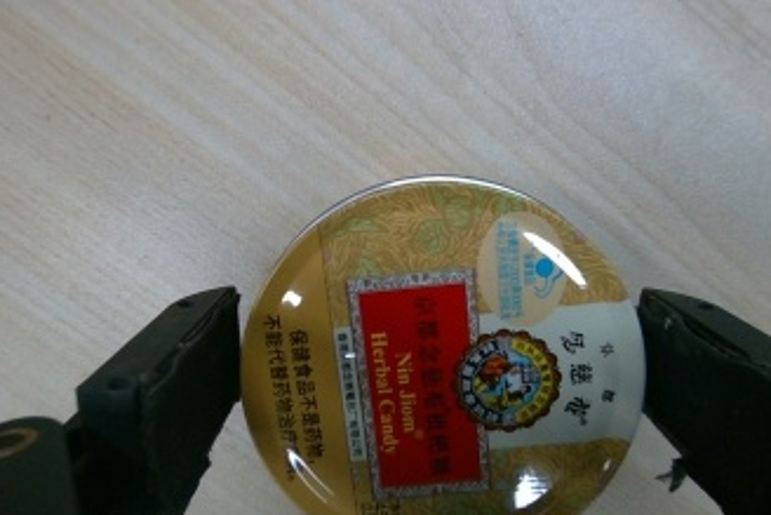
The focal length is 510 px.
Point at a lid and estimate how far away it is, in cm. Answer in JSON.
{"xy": [443, 363], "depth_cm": 8.4}
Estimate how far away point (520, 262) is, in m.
0.072
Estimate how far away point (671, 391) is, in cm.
7.6
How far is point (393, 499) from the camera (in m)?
0.088
